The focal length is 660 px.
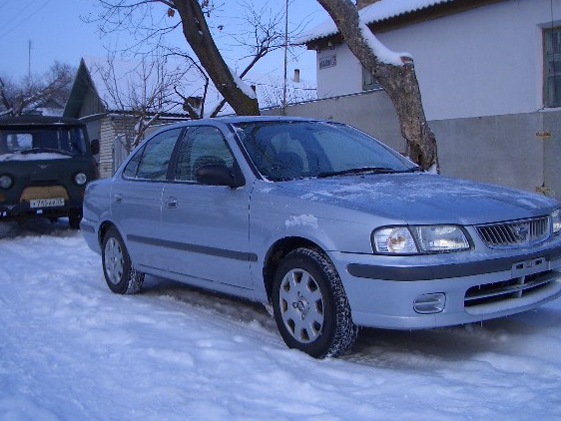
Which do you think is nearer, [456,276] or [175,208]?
[456,276]

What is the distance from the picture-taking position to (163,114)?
23.5 m

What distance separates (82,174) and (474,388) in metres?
8.64

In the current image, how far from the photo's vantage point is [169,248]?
220 inches

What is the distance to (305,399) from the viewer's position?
358 centimetres

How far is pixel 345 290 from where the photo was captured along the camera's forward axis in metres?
3.99

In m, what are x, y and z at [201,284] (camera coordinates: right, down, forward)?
(-0.63, 0.60, 5.32)

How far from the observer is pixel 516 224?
4.07 m

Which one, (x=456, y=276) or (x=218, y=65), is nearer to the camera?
(x=456, y=276)

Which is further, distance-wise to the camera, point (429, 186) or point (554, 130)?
point (554, 130)

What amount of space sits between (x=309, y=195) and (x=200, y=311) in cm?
192

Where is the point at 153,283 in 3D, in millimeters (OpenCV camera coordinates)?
(-1349, 777, 7051)

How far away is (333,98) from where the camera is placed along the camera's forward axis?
12.3 metres

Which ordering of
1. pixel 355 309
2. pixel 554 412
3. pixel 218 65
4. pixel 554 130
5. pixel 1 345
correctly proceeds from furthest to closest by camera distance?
pixel 218 65 > pixel 554 130 > pixel 1 345 > pixel 355 309 > pixel 554 412

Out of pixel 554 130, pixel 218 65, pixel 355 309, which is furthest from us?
pixel 218 65

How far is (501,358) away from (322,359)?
1.10 metres

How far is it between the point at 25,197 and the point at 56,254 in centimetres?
192

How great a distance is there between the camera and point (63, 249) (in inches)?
379

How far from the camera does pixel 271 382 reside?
12.6 feet

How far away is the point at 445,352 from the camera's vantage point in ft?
14.3

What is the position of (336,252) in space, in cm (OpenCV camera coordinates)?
(34, 26, 401)

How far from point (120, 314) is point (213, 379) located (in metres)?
1.86

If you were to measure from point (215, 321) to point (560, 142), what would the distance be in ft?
20.0
